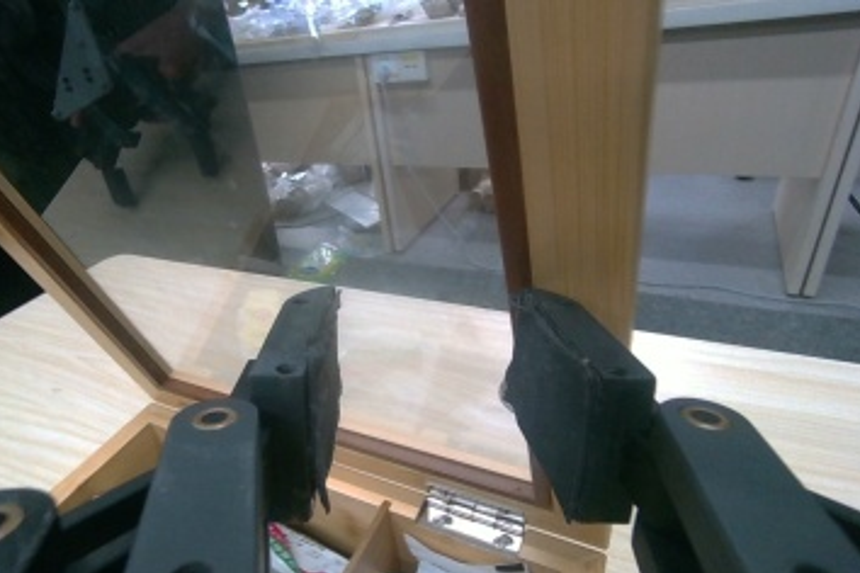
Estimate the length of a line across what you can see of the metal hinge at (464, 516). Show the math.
Real span ≈ 3.6 cm
Opposite edges: (426, 504), (520, 535)
Apparent span = sqrt((520 - 426)^2 + (535 - 504)^2) = 99 px
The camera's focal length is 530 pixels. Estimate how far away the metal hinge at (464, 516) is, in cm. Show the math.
Depth = focal length * real span / apparent span = 530 * 3.6 / 99 = 19.3 cm
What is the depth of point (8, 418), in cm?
40.7
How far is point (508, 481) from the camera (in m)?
0.193
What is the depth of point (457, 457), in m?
0.201
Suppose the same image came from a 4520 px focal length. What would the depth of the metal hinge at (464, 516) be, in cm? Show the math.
Depth = focal length * real span / apparent span = 4520 * 3.6 / 99 = 164.4 cm
